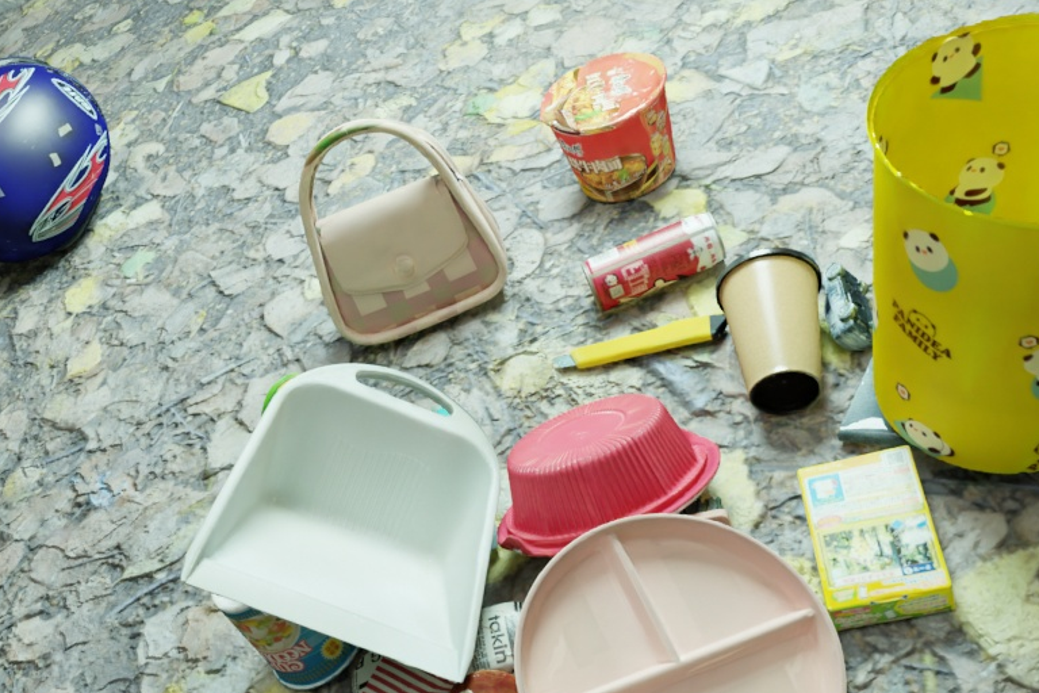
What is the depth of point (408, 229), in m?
1.212
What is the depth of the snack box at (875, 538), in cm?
92.5
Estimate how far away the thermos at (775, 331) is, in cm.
107.1
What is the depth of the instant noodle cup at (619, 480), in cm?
100.3
